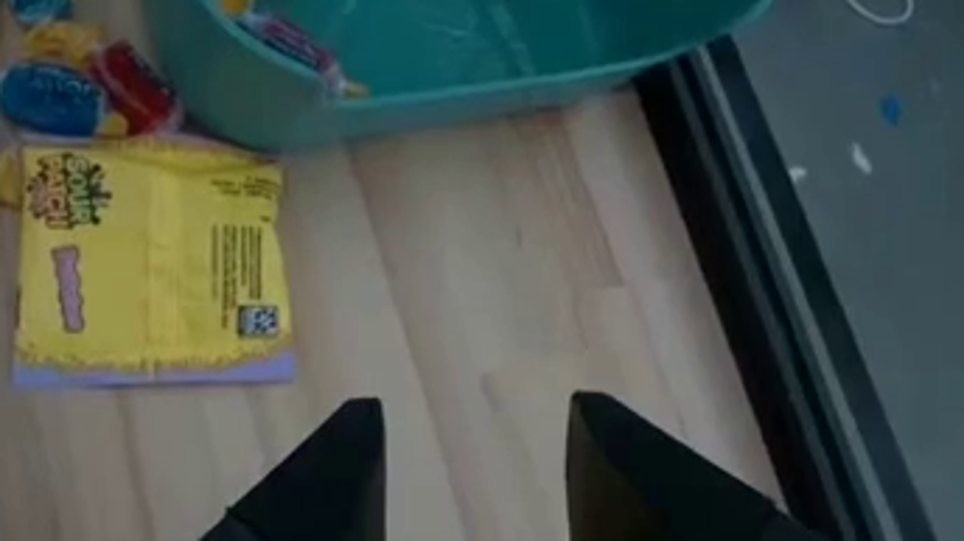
<question>Suppose the robot wants the yellow packet at (x=155, y=295) dead centre in its view. Should it rotate the camera right or left?</question>
<answer>left</answer>
<question>Would a gripper nudging the yellow packet at (x=155, y=295) straight to the image's closest side edge push it left or right?</question>
<answer>left</answer>
